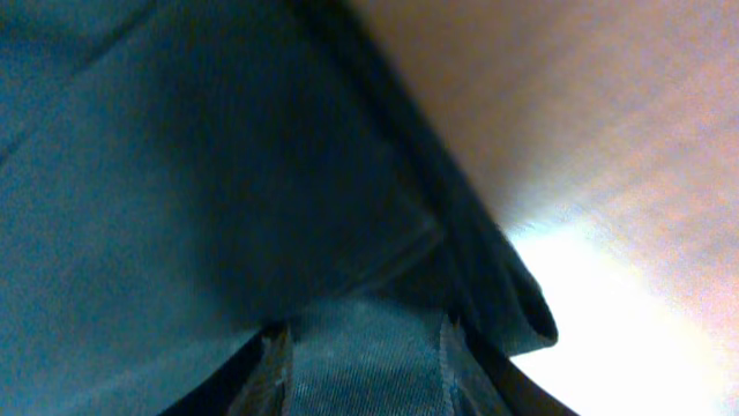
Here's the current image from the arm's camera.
Checking point (286, 321) against point (461, 365), the farther from the camera turns out to be point (286, 321).
Point (490, 249) has a depth from the camera of 0.086 metres.
The distance from the camera to point (360, 36) is 0.072 metres.
From the lens, point (520, 155) is about 0.078 metres away.
Point (364, 251) appears at a camera distance of 0.088 metres.
